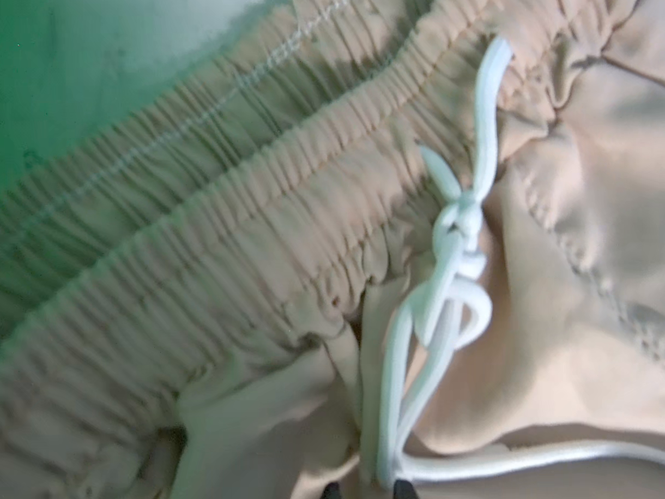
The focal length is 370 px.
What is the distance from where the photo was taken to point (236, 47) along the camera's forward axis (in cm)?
10.4

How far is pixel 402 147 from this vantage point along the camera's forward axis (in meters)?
0.096

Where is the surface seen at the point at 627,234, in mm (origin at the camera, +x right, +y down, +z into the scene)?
(86, -4, 100)

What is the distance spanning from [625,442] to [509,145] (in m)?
0.094

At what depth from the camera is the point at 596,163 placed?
0.342ft

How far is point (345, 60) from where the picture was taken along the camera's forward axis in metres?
0.104

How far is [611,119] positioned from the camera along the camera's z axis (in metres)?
0.106

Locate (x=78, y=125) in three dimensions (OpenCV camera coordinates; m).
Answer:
(-0.060, -0.027, 0.098)

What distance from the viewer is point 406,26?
0.105 meters

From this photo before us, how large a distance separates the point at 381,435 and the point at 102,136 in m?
0.098

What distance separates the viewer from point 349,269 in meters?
0.095

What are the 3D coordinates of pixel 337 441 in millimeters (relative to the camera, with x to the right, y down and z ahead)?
(2, 47, 92)

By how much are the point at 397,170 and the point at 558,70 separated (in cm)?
5.8

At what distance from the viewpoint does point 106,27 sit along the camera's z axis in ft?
0.323

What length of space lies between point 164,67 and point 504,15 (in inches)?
3.52

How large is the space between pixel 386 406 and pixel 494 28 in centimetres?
9.7

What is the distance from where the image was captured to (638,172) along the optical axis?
0.339 ft

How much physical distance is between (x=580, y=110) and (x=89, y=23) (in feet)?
0.431
